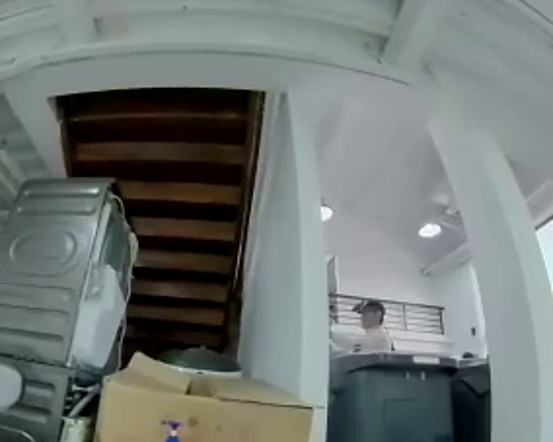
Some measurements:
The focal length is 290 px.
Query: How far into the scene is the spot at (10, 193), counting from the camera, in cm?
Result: 203.3 cm
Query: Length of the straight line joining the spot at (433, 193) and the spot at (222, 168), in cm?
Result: 471.5 cm
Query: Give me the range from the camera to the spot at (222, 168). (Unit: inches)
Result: 78.1 in
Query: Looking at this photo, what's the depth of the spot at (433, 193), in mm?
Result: 5506 mm
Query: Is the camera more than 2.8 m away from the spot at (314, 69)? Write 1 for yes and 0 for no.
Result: 0
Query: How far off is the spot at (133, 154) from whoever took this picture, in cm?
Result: 182.3 cm
